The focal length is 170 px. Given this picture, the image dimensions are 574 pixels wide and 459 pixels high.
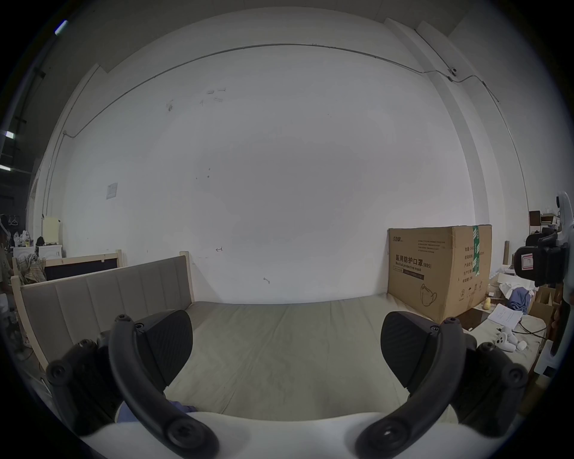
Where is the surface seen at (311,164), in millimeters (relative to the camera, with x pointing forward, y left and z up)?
(1166, -172, 475)

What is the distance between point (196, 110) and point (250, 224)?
121.9 centimetres

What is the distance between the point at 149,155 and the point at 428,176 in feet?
8.561

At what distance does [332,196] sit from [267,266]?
2.192 ft

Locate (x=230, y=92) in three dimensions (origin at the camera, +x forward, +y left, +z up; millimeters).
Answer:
(1175, 523, 1271)

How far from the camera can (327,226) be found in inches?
45.75

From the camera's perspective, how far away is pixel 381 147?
3.827 feet

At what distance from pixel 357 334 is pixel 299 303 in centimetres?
52.3

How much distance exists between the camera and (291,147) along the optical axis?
116.7cm

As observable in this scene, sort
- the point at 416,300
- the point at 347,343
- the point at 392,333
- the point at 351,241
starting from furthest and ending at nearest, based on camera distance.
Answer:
1. the point at 351,241
2. the point at 416,300
3. the point at 347,343
4. the point at 392,333

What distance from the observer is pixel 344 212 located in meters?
1.164

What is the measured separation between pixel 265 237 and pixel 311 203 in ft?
1.285

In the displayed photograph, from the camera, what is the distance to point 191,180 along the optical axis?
3.798 feet

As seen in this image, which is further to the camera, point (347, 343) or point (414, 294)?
point (414, 294)

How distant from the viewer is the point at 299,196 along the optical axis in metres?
1.163

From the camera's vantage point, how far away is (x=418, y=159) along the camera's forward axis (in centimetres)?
116.4

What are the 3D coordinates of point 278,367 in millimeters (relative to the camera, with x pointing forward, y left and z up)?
(484, 32, -497)

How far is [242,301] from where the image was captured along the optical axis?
1141 millimetres

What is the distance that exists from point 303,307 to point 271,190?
826 millimetres

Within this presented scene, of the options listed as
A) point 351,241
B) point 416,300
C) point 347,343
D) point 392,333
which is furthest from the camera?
point 351,241

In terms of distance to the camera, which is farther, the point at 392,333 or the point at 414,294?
the point at 414,294

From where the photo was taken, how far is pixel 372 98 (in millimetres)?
1167

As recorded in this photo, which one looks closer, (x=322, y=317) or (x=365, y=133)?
(x=322, y=317)
